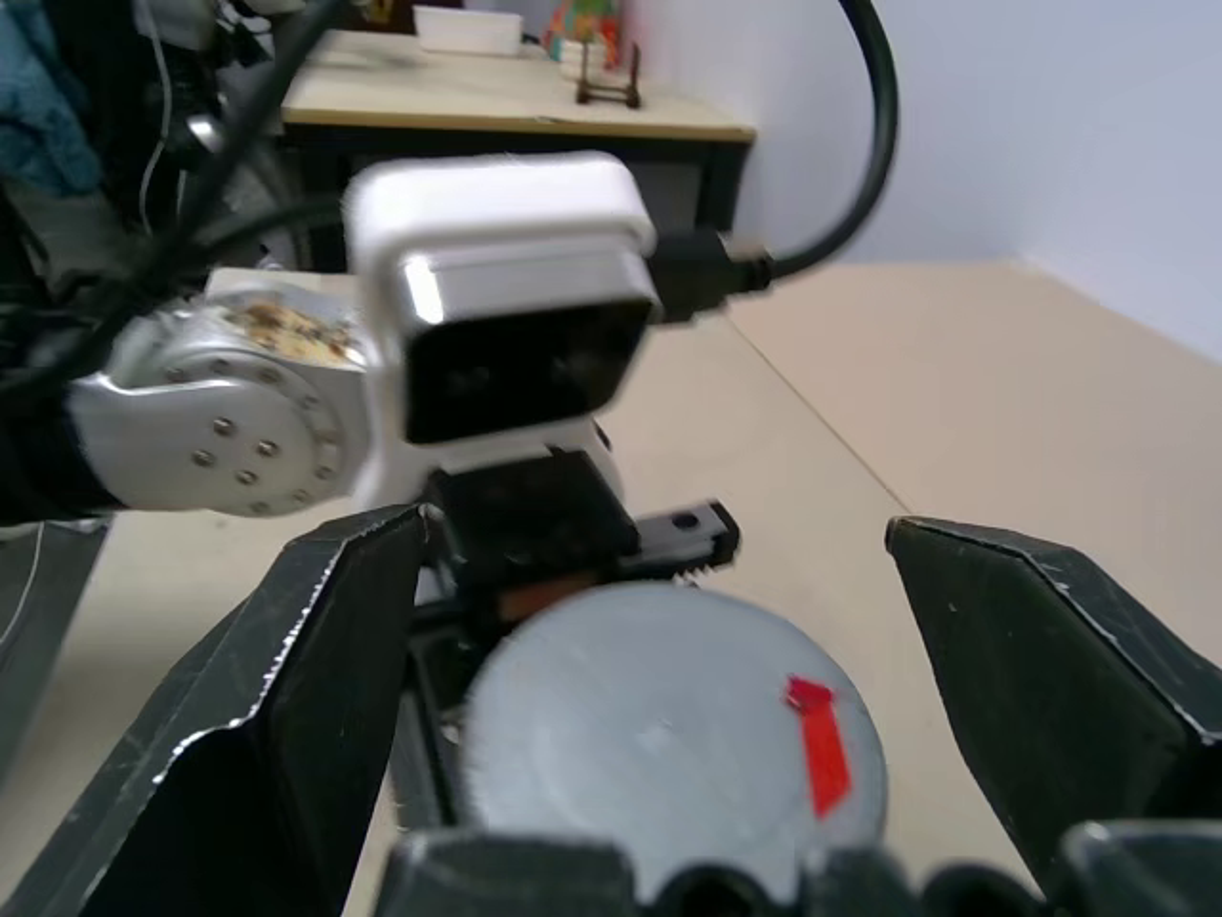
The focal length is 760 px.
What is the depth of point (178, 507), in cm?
20.9
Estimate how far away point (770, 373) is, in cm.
54.7
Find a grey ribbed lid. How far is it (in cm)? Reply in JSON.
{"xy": [667, 755], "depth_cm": 8.8}
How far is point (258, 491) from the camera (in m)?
0.206
